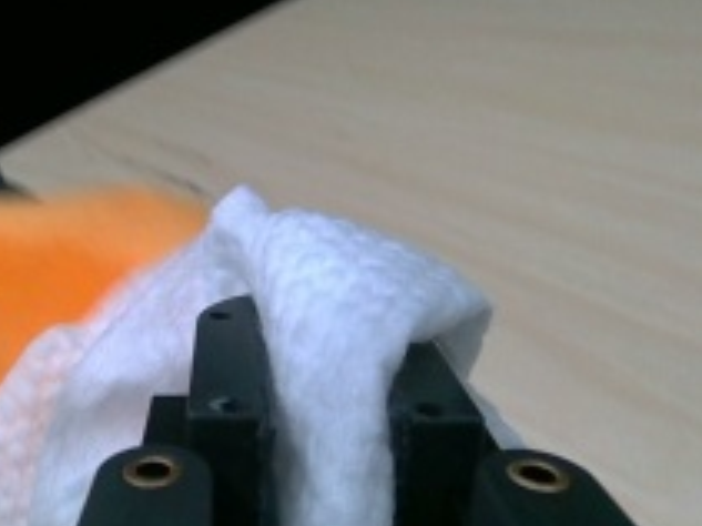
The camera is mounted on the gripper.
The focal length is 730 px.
<question>Which is at less depth: the spot at 620,407 or the spot at 94,497?
[1] the spot at 620,407
[2] the spot at 94,497</question>
<answer>[2] the spot at 94,497</answer>
<question>Q: distance between the spot at 237,371 and the spot at 94,497?
[1] 11mm
[2] 50mm
[3] 23mm</question>
<answer>[3] 23mm</answer>
<question>I'd like the distance from the camera to the spot at 104,491.
[1] 62mm
[2] 29mm
[3] 280mm
[4] 132mm</question>
<answer>[1] 62mm</answer>
<question>Where along the depth axis is the spot at 237,371, counting from the camera?
[1] 45mm
[2] 80mm</question>
<answer>[2] 80mm</answer>
<question>Estimate the camera's range to the spot at 477,451.
[1] 52mm
[2] 111mm
[3] 76mm
[4] 163mm</question>
<answer>[3] 76mm</answer>
<question>How far do you reckon the spot at 477,451 is from the spot at 104,491?
[1] 8mm
[2] 37mm
[3] 18mm</question>
<answer>[2] 37mm</answer>
